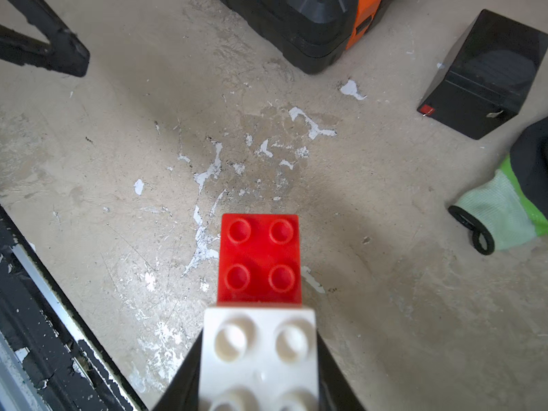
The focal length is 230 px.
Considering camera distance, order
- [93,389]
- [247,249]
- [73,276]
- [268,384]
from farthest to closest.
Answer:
1. [73,276]
2. [93,389]
3. [247,249]
4. [268,384]

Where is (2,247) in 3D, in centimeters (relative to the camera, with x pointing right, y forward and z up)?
(-30.7, 23.5, -4.5)

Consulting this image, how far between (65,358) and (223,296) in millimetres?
253

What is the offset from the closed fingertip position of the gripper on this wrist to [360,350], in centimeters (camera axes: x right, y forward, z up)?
(8.7, 12.7, -7.5)

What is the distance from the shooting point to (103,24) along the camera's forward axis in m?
0.310

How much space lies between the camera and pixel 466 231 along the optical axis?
250 millimetres

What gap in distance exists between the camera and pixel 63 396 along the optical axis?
20.5cm

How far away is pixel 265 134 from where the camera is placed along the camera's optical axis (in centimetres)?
27.3

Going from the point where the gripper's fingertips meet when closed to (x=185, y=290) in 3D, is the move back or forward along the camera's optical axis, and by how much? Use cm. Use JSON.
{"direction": "forward", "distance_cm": 13.5}

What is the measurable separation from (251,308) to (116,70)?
1.188 feet

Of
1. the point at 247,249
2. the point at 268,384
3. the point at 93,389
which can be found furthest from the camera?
the point at 93,389

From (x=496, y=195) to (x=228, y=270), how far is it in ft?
0.891

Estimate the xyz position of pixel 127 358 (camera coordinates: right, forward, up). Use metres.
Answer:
(-0.144, 0.215, -0.140)

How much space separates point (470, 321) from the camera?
231 millimetres

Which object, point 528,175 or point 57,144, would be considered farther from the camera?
point 57,144

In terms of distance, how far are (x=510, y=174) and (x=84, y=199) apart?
0.443 meters

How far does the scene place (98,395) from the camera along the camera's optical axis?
0.675ft

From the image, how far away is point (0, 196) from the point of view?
24.9cm

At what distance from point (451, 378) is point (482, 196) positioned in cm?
15.9

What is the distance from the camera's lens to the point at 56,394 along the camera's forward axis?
0.204 meters

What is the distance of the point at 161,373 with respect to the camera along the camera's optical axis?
0.213m

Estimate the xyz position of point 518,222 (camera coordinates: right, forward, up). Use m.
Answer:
(0.225, 0.234, -0.015)

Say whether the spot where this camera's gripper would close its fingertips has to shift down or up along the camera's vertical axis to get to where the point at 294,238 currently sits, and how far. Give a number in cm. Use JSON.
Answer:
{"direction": "up", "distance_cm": 3.8}

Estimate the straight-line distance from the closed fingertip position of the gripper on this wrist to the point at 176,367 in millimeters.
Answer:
175

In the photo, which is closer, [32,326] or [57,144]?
[32,326]

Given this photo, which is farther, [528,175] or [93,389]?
[528,175]

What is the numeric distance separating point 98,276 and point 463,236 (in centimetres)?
37.9
